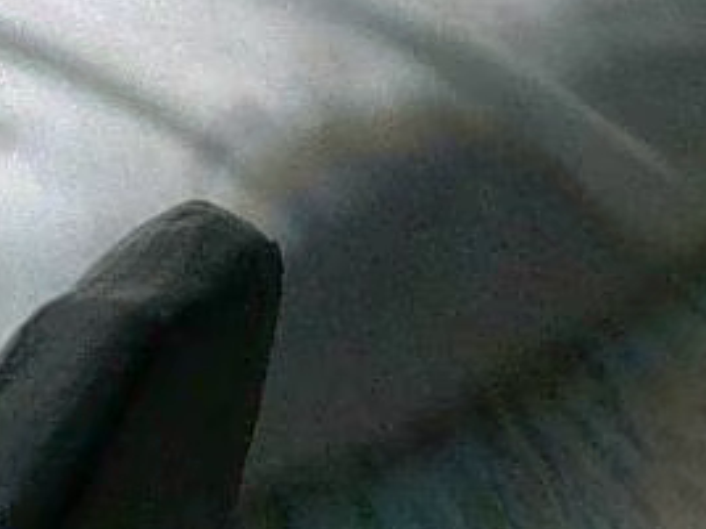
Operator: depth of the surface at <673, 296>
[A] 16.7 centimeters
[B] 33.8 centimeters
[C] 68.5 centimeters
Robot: B
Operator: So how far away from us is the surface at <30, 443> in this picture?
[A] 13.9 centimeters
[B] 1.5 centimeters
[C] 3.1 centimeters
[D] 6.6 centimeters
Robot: D
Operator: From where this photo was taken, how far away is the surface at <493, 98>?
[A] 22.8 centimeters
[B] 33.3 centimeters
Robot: A
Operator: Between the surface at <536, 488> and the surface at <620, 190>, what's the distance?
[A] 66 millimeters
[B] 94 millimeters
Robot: B
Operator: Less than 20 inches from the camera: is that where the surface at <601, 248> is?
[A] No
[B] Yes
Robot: B
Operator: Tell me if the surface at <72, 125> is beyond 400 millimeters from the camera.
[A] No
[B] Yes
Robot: A
